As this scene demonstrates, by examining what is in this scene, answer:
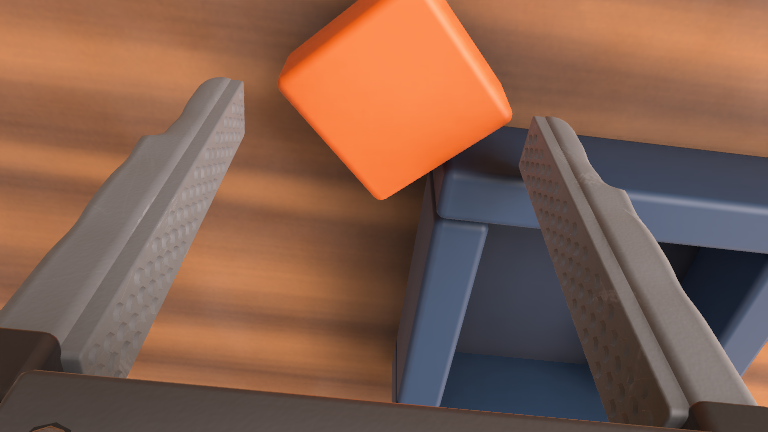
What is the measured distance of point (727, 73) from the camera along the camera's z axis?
0.638 feet

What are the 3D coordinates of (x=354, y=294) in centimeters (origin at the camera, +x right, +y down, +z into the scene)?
(-1.3, 3.5, 25.4)

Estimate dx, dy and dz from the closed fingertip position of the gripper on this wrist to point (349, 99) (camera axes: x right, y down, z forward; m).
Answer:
(-0.010, -0.007, -0.004)

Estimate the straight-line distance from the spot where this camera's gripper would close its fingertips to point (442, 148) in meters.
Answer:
0.018

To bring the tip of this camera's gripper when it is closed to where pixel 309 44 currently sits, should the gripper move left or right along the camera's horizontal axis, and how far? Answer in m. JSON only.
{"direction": "left", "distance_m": 0.022}

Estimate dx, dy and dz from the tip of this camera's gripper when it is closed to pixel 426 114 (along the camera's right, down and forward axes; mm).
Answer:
(11, -3, -1)

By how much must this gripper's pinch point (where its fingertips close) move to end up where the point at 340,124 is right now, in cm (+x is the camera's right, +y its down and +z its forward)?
(-1.3, 0.0, 0.1)

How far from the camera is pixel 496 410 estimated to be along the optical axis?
240 millimetres

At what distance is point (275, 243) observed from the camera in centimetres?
23.8

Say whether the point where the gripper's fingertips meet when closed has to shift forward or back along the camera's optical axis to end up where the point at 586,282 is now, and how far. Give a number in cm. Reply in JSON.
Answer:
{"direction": "back", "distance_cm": 5.2}

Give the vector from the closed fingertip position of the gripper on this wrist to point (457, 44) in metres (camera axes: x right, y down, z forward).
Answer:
(0.019, -0.019, -0.013)

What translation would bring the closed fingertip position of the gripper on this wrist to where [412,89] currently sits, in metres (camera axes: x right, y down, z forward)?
(0.007, -0.009, -0.006)

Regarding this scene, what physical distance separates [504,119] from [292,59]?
6.4 cm

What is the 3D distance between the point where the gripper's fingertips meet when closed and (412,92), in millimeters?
12

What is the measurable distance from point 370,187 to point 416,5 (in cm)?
5.6

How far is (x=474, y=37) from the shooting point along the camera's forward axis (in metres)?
0.189

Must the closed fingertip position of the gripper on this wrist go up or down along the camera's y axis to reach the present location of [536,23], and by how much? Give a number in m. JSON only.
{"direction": "up", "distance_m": 0.036}

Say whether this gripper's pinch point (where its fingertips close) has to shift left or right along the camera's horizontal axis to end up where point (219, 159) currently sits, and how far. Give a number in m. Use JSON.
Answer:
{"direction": "left", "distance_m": 0.041}

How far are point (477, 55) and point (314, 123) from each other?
50 mm

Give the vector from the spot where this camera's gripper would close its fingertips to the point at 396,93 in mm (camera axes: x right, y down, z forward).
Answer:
(3, -8, -5)
